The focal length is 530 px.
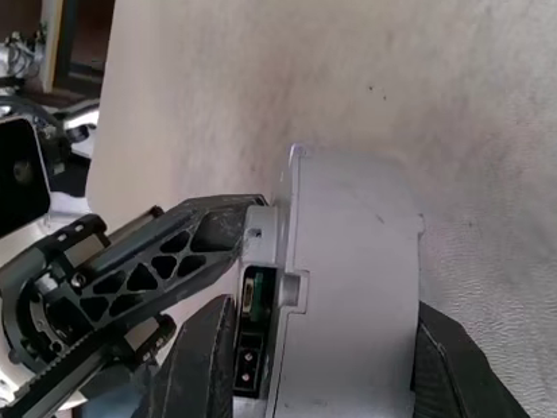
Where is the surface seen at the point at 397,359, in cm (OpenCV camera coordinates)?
(1.9, 2.4, 8.6)

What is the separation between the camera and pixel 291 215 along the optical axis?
9.5 cm

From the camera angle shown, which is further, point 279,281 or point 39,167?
point 39,167

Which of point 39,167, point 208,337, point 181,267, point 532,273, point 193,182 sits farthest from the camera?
point 193,182

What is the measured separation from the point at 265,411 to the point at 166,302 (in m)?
0.082

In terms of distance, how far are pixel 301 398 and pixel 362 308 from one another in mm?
18

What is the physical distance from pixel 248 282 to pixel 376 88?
103mm

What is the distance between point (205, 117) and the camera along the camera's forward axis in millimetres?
320

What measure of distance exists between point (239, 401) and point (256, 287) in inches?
0.84

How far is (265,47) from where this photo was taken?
0.850ft

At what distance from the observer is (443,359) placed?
0.076 m

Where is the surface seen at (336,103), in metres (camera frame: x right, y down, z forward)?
(0.021, -0.039, 0.198)

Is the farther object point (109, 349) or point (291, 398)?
point (109, 349)

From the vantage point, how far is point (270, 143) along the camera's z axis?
0.241 meters

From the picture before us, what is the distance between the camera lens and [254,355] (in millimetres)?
95

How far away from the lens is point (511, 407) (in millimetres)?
70

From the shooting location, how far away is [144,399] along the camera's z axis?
0.070m

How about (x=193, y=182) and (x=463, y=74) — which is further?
(x=193, y=182)

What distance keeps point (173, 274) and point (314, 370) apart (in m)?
0.080

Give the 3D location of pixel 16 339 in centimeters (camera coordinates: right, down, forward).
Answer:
(-8.7, 4.3, 17.1)

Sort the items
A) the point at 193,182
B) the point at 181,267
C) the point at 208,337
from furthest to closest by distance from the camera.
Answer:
the point at 193,182, the point at 181,267, the point at 208,337

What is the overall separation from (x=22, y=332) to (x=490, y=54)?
163 millimetres

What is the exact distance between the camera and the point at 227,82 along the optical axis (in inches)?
11.65
